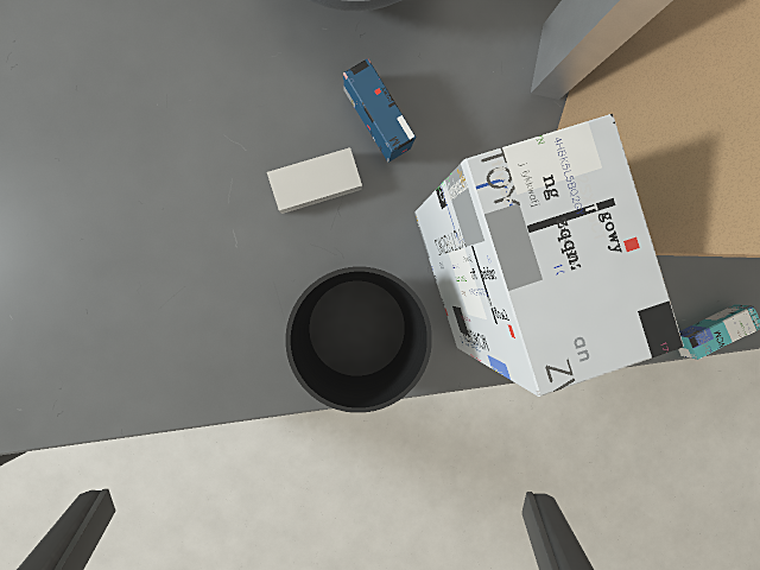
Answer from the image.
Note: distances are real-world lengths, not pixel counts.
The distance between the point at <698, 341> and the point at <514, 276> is 10 in.
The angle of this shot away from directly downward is 4°.
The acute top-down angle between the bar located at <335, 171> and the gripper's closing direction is 18°.
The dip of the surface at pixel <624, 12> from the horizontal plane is 90°.
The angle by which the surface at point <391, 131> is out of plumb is 90°.
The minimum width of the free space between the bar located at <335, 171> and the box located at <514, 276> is 2 in.
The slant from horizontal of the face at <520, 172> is 0°.
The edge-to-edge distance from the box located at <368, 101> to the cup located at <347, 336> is 3 in.
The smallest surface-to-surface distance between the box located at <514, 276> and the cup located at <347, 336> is 1 in.
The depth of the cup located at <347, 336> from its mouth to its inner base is 3 in.
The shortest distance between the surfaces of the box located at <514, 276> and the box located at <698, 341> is 4 in.
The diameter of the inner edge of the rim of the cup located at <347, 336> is 3 in.
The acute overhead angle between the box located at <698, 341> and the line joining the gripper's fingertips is 26°.
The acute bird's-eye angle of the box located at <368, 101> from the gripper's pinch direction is 57°.
